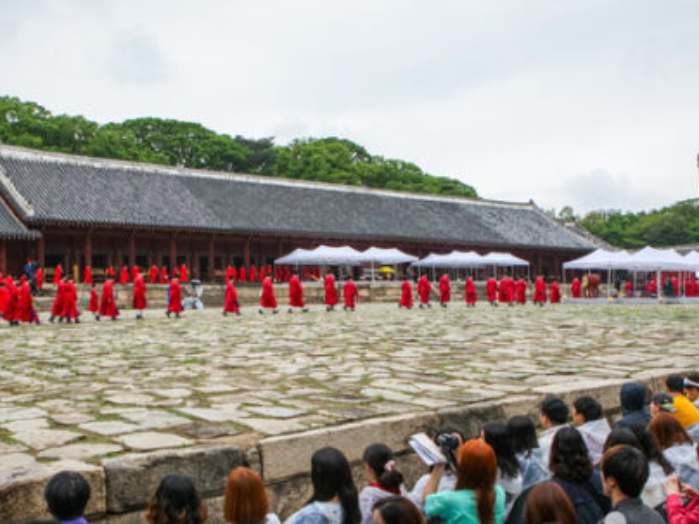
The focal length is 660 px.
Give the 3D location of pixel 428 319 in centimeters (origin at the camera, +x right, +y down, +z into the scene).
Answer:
(201, 148, 1729)

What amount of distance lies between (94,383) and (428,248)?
111 ft

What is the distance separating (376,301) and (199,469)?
25.5m

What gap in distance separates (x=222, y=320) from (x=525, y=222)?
34708mm

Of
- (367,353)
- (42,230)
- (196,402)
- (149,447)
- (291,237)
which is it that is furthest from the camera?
(291,237)

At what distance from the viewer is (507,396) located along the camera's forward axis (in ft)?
19.5

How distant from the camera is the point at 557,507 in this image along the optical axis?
309cm

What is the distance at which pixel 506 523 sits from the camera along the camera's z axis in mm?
3812

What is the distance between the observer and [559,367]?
8052 mm

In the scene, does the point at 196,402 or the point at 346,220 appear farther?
the point at 346,220

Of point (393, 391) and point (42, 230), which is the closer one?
point (393, 391)

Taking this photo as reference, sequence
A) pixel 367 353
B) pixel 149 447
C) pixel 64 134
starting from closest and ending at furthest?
pixel 149 447 < pixel 367 353 < pixel 64 134

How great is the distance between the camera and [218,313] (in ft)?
65.1

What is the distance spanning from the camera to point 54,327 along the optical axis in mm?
14254

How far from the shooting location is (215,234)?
101 feet

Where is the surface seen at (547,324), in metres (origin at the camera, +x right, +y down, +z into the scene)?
(4.49, 1.43, 15.52)

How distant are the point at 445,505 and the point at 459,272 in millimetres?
40424

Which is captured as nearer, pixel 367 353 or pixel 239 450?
pixel 239 450

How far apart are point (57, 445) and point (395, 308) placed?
2034cm

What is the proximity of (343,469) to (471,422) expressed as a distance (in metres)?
2.26

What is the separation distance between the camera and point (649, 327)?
14.8 meters

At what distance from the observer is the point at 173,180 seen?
110 ft

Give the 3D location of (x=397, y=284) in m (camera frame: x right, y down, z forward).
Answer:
(2.18, 1.06, 31.15)
